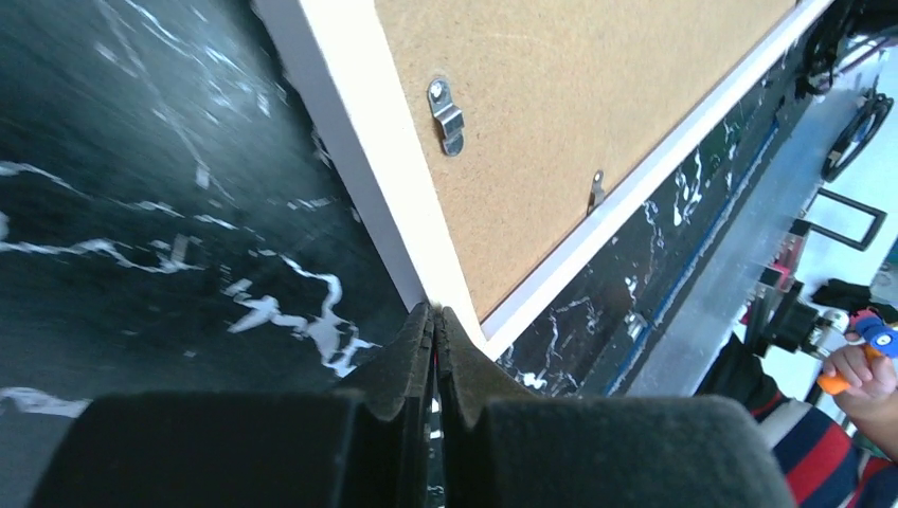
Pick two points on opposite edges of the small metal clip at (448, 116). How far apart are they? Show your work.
Physical span ≈ 2.4 cm
Opposite edges: (436, 78), (459, 152)
Span in pixels = √((459 − 436)² + (152 − 78)²) = 77 px
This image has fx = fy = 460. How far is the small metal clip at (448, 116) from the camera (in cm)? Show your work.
Distance from the camera = focal length × physical span ÷ span in pixels = 460 × 2.4 ÷ 77 = 14.3 cm
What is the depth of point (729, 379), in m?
1.071
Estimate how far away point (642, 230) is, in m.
0.300
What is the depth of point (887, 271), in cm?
196.0
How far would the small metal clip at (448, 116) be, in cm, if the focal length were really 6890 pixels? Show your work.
Distance from the camera = focal length × physical span ÷ span in pixels = 6890 × 2.4 ÷ 77 = 214.8 cm
